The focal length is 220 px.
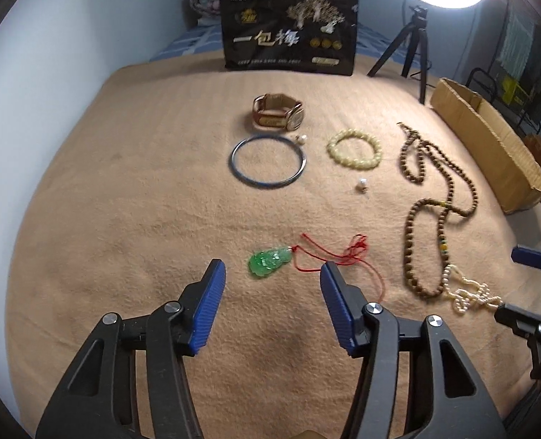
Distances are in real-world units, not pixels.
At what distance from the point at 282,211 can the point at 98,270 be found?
168 millimetres

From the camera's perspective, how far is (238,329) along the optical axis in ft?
0.422

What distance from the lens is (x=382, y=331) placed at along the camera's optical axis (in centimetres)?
6.3

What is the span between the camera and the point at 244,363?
0.118 metres

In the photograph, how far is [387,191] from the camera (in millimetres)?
183

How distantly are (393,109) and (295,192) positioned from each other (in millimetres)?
236

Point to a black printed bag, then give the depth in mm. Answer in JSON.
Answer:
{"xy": [290, 31], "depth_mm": 268}

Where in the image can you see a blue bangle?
(267,160)

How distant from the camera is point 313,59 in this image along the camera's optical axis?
0.302m

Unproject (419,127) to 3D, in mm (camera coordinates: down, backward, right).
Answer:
(-131, -245, 218)

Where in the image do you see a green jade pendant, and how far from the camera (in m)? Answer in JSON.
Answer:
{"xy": [268, 262], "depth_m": 0.151}

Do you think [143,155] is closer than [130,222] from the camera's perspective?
No

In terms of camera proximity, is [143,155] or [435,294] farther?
[143,155]

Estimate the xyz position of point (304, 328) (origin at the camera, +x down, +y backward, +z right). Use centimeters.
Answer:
(7.1, -12.9, 2.2)

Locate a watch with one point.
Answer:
[278,111]

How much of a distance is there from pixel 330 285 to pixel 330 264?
16mm

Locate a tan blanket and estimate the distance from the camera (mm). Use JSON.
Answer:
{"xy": [126, 198], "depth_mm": 178}

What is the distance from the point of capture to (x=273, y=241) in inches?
6.30

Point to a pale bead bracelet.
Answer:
(355, 149)

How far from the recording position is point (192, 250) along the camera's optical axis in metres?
0.155

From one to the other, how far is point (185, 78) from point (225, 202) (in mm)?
292

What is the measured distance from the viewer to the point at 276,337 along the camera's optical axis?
0.127m
